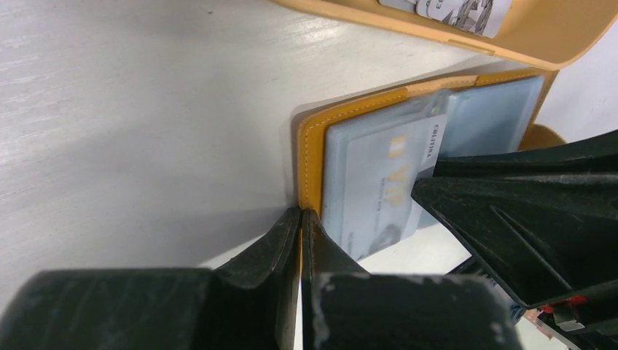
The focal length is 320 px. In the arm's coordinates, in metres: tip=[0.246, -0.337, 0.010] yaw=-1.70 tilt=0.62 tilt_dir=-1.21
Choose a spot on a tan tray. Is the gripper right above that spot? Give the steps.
Tan tray: pixel (552, 29)
Going straight down, the gripper lands at: (300, 210)
Gap right in the image: about 0.118 m
Gap up in the image: about 0.073 m
Image right, in the arm's axes = (cos(yaw), sin(yaw)) = (cos(-1.70), sin(-1.70)) = (-0.129, -0.992)
Image up, in the arm's axes = (-sin(yaw), cos(yaw)) = (0.992, -0.129)
Move = gap right * image right + gap up * image up = 0.118 * (-0.129, -0.992) + 0.073 * (0.992, -0.129) = (0.057, -0.126) m
Target = tip + move = (0.246, -0.337) + (0.057, -0.126) = (0.303, -0.463) m
Distance to move = sqrt(0.057^2 + (-0.126)^2) = 0.138 m
Lined up (within 0.02 m)? 0.138 >= 0.02, so no
